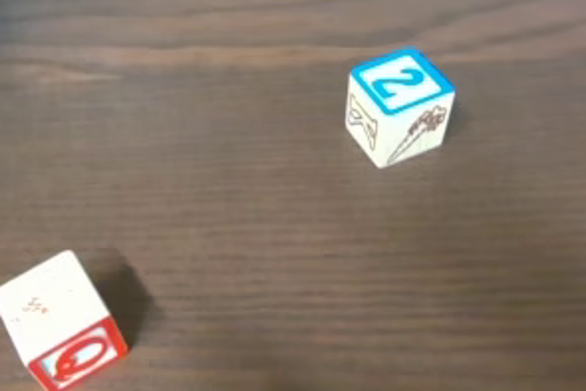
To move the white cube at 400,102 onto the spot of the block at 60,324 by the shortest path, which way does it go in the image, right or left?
left

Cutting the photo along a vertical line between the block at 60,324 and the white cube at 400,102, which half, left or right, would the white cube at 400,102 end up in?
right

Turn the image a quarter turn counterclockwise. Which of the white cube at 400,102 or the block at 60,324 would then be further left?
the white cube

